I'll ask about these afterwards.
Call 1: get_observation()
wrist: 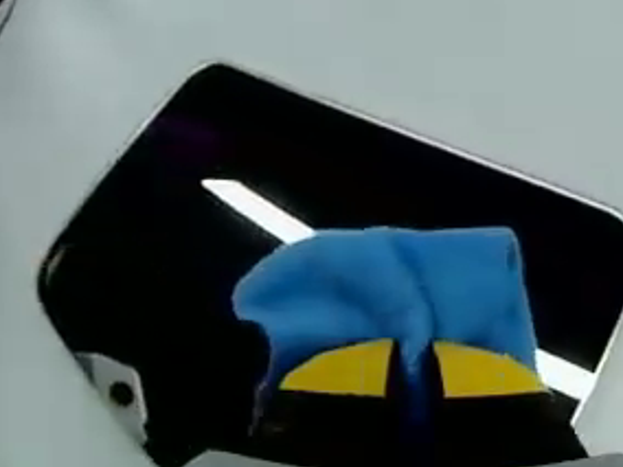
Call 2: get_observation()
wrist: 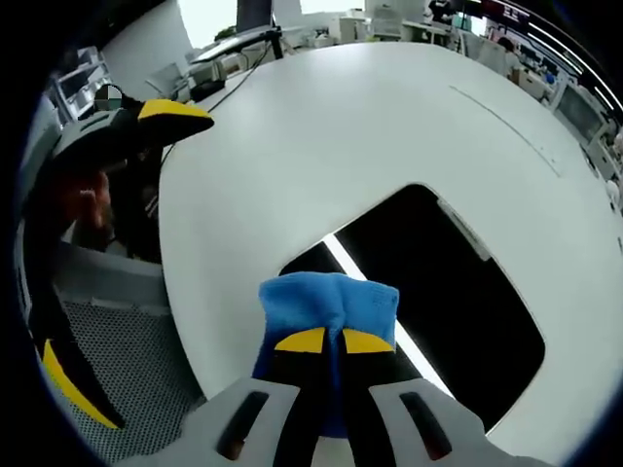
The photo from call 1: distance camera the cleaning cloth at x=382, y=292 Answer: 12.4 cm
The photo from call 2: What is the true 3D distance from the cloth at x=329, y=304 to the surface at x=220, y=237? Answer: 12.6 cm
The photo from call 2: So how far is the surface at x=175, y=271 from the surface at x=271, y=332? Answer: 13.5 cm
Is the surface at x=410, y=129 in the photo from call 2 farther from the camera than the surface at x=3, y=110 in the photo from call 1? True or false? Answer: false
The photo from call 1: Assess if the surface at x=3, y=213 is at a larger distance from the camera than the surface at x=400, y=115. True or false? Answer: true
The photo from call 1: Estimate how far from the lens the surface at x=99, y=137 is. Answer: 26.0 cm
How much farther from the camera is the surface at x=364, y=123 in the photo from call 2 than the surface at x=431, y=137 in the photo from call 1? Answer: 5.7 cm
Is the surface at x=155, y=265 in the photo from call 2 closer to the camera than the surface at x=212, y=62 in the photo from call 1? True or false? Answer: true
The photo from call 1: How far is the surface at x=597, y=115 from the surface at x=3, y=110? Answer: 44.3 cm
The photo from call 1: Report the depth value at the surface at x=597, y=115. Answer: 15.2 cm
